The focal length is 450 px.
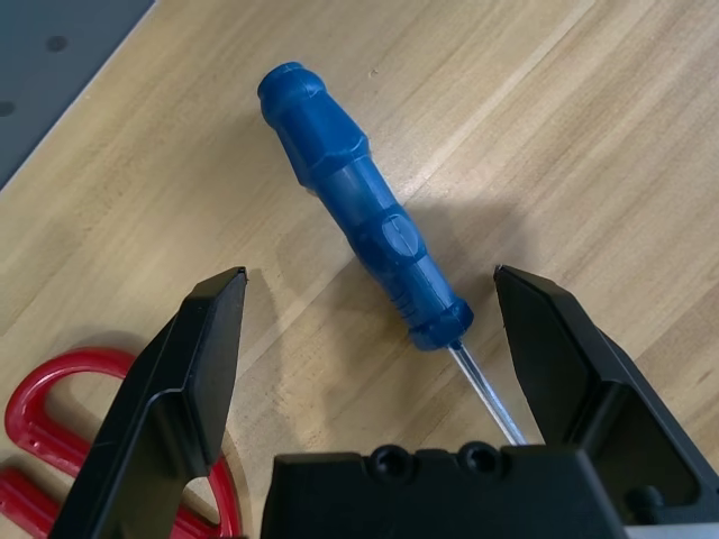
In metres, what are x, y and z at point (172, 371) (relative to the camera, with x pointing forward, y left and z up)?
(0.081, 0.034, -0.018)

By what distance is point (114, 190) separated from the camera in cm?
14.9

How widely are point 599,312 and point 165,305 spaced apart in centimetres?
14.2

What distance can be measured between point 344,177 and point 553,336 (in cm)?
6.4

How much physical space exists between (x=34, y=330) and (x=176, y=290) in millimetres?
55

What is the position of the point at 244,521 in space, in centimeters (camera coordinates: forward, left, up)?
(15.3, 4.0, -8.6)

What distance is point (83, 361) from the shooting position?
142mm

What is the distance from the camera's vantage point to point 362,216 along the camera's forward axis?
0.118 m

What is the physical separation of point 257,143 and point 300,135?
0.031m

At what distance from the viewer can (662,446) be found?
0.072 meters

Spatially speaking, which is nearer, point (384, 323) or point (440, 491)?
point (440, 491)

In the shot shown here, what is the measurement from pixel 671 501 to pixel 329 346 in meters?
0.098

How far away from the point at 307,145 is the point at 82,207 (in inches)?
3.49

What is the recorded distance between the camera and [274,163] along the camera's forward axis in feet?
0.469

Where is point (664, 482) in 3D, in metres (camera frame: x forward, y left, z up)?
(0.072, -0.050, -0.034)

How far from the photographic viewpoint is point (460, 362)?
138mm

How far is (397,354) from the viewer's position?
144 millimetres

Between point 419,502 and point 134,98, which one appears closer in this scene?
point 419,502

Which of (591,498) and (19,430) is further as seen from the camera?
(19,430)

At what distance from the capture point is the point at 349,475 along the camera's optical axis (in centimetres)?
5.9

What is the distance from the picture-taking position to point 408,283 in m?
0.120
